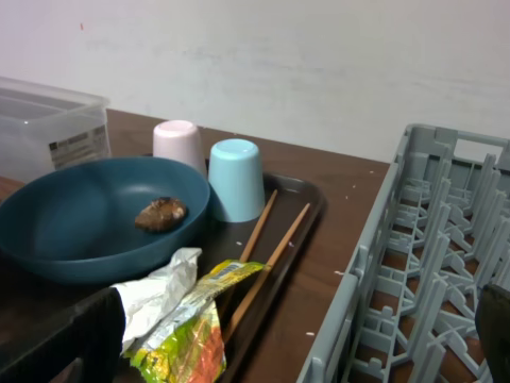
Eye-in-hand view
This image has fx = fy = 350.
To set a cup down as far from the large dark blue plate near column 65, row 230 as possible, which side of the image should it go on, right or left? Answer: Right.
Which gripper side, right or left, should face the white tissue for a sideways push, as the camera sees it? Answer: Left.
